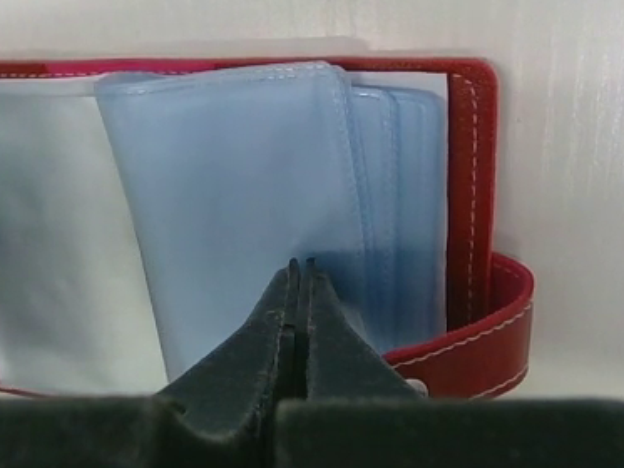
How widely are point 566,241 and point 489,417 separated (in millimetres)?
109

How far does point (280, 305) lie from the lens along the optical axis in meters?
0.122

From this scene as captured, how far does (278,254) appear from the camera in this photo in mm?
155

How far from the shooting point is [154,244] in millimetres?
166

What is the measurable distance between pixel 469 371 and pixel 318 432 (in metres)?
0.094

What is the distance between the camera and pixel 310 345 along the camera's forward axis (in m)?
0.101

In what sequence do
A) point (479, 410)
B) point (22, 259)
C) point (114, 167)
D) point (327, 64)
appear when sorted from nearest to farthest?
point (479, 410), point (327, 64), point (114, 167), point (22, 259)

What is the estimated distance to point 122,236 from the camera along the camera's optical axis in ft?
0.564

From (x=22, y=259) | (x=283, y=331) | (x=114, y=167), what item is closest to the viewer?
(x=283, y=331)

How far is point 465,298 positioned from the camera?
0.474 ft

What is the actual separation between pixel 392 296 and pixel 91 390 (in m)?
0.107

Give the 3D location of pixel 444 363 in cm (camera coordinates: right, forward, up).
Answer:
(2.4, 11.9, -2.3)

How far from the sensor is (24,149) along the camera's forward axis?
0.169 meters

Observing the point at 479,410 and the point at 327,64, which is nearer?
the point at 479,410

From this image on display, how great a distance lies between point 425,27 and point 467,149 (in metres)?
0.025

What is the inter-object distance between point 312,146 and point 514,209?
0.044 meters

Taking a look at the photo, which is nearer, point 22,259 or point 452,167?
point 452,167

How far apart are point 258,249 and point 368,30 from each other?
0.188 feet

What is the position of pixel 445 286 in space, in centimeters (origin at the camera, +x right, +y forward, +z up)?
(3.0, 14.5, -1.2)

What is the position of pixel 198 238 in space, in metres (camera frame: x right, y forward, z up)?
(-0.027, 0.160, -0.001)

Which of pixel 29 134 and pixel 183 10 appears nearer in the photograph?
pixel 183 10

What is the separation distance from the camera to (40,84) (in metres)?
0.158

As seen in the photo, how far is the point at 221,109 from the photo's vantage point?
14.2 centimetres
